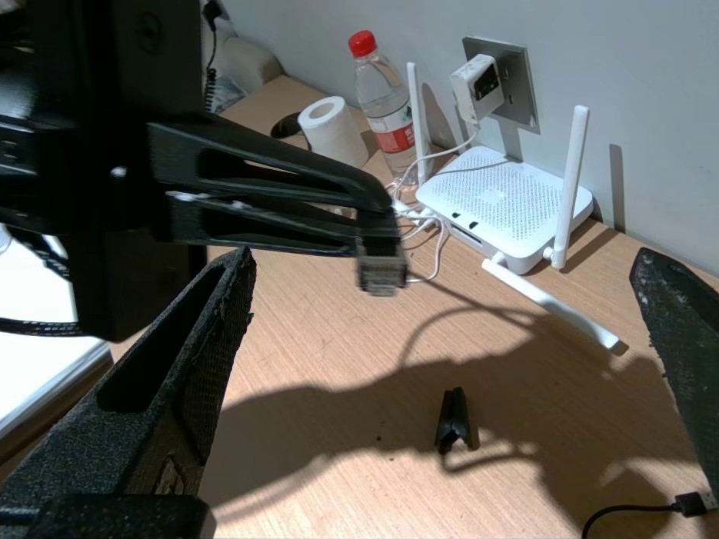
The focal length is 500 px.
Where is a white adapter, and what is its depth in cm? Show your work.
Location: (476, 83)
Opposite edges: (470, 60), (485, 116)
Size in the image = sqrt((485 - 470)**2 + (116 - 60)**2) = 58 px
True size ~ 6.0 cm
Distance from the camera = focal length * true size / size in the image = 500 * 6.0 / 58 = 51.7 cm
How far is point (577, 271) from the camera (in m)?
0.525
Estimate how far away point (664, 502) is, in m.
0.367
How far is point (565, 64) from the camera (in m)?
0.459
